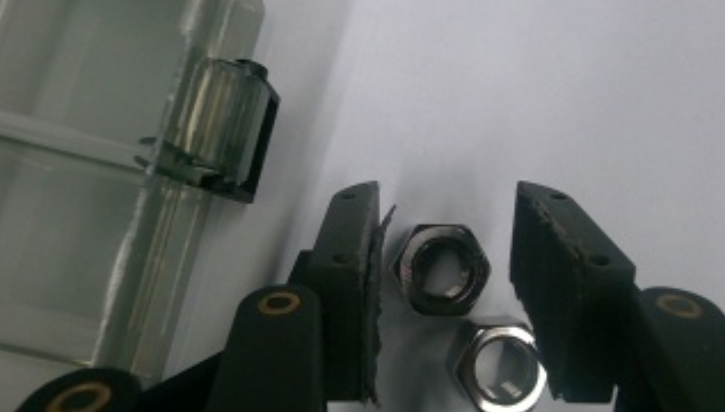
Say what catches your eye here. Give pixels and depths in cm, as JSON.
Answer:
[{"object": "dark steel hex nut", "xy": [442, 268], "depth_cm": 12.1}, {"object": "brighter steel hex nut", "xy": [502, 369], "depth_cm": 11.9}]

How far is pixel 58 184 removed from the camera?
121 mm

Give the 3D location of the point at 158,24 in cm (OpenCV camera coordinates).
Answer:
(-5.0, -4.5, 12.5)

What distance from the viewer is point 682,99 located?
0.128 m

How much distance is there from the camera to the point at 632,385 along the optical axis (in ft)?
0.208

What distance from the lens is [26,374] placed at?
11.7 centimetres

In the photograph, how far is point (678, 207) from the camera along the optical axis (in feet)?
0.410

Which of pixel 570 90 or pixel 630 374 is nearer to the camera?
pixel 630 374

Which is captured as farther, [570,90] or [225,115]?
[570,90]

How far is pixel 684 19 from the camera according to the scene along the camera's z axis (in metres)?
0.130

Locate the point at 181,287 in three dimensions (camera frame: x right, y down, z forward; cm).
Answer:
(-4.2, 1.9, 11.9)

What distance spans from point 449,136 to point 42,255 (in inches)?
3.93

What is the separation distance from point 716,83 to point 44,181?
175mm

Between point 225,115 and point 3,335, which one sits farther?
point 3,335

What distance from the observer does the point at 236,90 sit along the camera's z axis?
3.60 inches

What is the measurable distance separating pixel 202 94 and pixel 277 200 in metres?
0.040

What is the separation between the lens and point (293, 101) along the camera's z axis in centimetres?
12.5

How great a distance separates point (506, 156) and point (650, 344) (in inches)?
2.85
